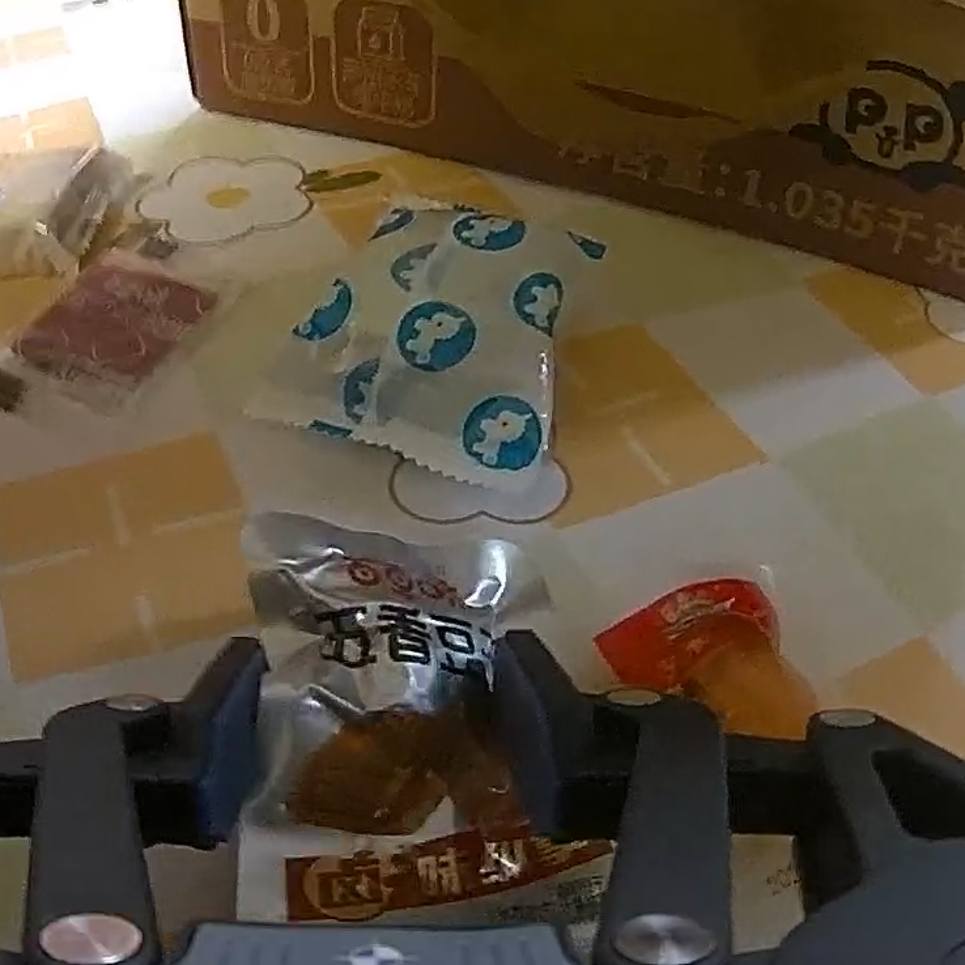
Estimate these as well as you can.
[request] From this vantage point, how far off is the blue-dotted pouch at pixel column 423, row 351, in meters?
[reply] 0.221 meters
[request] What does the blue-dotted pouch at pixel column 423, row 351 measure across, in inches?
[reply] 2.3 inches
